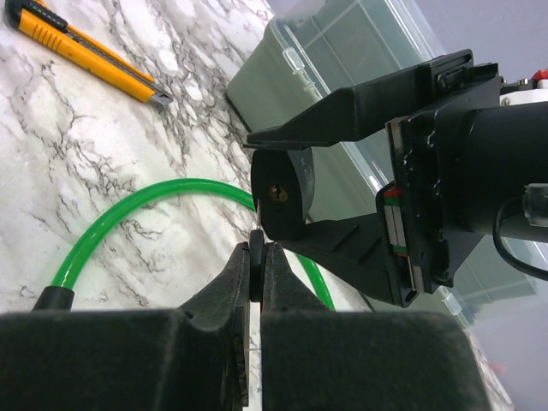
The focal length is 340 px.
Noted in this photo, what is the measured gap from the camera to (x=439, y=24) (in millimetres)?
544

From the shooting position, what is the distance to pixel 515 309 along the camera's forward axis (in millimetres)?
375

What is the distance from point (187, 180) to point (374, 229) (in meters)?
0.192

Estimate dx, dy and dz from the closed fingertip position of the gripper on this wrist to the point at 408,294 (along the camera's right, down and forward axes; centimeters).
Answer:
(6.9, 2.2, 1.1)

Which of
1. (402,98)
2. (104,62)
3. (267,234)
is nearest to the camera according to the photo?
(402,98)

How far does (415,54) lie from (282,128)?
0.221m

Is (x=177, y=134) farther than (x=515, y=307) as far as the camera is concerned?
No

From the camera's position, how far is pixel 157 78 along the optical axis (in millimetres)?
359

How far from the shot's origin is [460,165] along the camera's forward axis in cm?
13.5

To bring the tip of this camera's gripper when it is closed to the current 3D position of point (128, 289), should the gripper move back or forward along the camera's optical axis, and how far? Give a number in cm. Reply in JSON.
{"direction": "forward", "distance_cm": 10.0}

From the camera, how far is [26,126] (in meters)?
0.244

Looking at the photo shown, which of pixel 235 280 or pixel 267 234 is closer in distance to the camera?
pixel 235 280

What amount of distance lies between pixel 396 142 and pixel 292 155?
65 millimetres

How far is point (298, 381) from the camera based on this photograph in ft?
0.102

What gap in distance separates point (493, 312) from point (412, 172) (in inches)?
13.89

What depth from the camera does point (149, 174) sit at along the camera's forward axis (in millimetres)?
302

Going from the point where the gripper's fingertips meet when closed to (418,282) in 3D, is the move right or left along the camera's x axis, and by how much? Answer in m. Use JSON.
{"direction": "right", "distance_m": 0.070}

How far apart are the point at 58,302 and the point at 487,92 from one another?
0.258m

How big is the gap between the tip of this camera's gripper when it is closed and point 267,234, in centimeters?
5.8

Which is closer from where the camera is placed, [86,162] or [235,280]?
[235,280]

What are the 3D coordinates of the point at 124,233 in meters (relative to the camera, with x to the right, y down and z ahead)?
(-0.120, 0.020, 0.264)

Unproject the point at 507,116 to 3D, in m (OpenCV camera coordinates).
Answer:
(0.090, -0.036, 0.130)

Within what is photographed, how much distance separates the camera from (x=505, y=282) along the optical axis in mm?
358

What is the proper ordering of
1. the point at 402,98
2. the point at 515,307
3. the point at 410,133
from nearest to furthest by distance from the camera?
the point at 410,133 → the point at 402,98 → the point at 515,307

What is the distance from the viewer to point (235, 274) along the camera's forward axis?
106 millimetres

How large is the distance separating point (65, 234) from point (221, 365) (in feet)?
0.714

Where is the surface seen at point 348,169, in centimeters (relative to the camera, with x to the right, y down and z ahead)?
(7.8, -4.2, 36.8)
